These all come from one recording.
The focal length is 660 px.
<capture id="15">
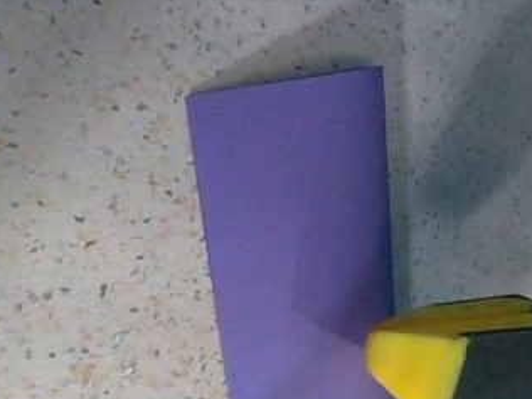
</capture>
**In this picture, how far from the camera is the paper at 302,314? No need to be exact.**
0.25 m

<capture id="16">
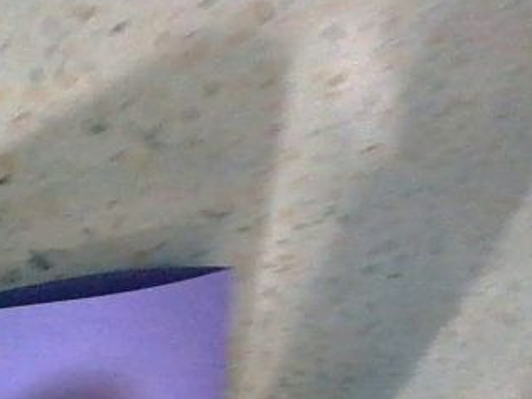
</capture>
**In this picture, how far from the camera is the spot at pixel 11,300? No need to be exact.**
0.12 m

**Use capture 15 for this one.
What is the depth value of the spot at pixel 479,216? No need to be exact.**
0.34 m

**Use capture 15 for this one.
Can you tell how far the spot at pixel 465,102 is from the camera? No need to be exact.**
0.32 m

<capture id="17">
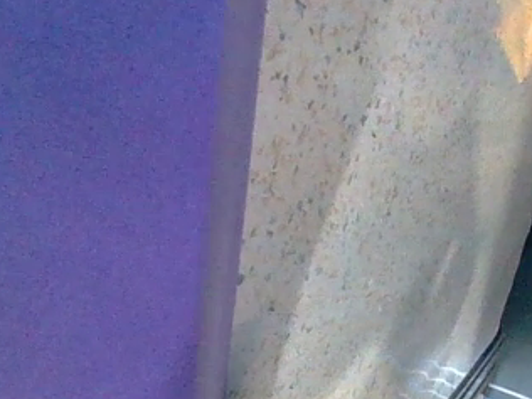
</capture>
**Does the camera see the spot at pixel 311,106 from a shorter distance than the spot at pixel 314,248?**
Yes

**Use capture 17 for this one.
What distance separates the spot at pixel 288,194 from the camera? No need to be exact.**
0.18 m

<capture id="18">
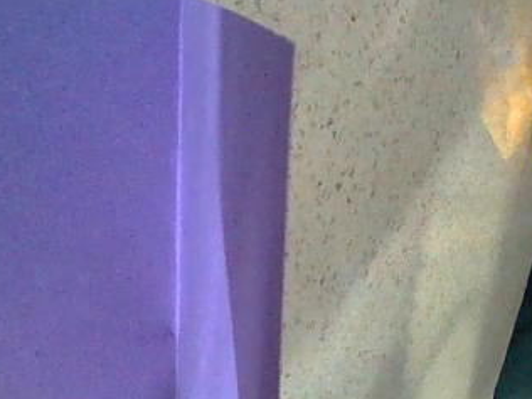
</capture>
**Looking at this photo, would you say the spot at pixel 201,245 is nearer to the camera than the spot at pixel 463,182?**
Yes

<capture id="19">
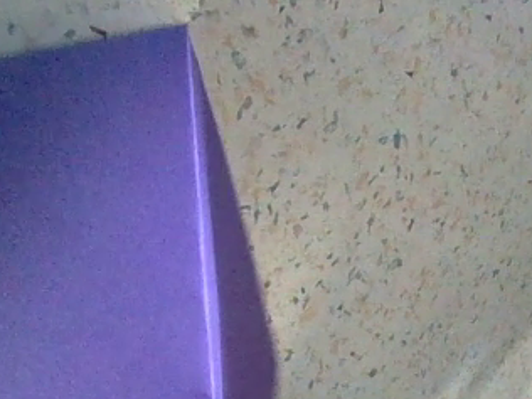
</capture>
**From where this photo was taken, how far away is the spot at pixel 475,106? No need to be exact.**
0.19 m

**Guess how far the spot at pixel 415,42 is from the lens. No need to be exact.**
0.16 m

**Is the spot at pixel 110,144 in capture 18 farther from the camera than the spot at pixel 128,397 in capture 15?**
No

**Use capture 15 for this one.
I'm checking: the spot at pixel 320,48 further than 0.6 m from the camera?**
No

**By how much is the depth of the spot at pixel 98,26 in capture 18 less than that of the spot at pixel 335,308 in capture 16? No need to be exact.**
0.05 m

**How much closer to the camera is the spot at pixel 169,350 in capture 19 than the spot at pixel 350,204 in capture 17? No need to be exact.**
0.09 m

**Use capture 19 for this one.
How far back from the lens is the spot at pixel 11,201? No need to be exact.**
0.10 m

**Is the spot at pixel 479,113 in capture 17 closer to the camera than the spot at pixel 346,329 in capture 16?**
No

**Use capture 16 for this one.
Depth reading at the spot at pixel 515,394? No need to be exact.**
0.27 m

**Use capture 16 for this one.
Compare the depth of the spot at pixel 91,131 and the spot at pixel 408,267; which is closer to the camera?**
The spot at pixel 91,131

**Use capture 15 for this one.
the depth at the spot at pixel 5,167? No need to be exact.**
0.16 m

